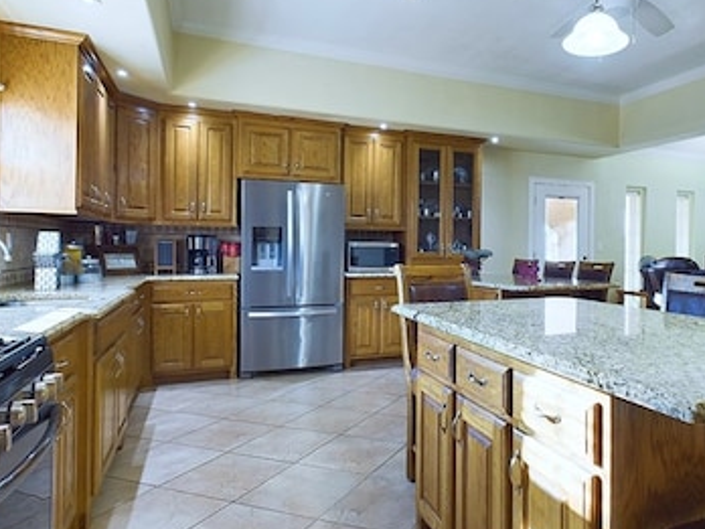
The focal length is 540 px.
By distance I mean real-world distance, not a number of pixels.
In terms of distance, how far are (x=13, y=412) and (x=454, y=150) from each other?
4487mm

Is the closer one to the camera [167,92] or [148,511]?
[148,511]

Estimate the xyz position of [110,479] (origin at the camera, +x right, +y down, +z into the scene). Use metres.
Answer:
(-1.09, 1.00, 2.94)

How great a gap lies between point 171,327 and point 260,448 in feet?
5.74

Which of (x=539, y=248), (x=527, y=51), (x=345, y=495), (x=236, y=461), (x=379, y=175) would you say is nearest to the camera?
(x=345, y=495)

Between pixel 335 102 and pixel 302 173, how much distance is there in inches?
27.1

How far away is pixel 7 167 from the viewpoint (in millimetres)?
3290

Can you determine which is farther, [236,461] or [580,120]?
[580,120]

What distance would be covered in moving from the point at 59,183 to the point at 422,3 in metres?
2.40

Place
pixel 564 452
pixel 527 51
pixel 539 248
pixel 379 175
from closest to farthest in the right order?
pixel 564 452
pixel 527 51
pixel 379 175
pixel 539 248

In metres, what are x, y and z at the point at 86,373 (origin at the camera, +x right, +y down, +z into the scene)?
(-1.00, 0.42, 2.45)

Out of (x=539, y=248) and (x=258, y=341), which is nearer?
(x=258, y=341)

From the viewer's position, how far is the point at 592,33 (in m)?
2.07

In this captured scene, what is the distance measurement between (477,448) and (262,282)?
3324mm

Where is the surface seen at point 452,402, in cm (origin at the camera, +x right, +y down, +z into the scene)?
(34, 44, 176)

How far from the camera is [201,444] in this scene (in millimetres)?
3327

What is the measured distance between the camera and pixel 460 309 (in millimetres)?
1992

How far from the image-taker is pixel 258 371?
4.83m

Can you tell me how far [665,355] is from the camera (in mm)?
1133

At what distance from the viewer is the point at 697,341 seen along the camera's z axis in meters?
1.30

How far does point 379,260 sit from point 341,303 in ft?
1.98

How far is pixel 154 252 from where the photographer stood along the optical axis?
16.5 ft

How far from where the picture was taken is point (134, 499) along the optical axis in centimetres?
272
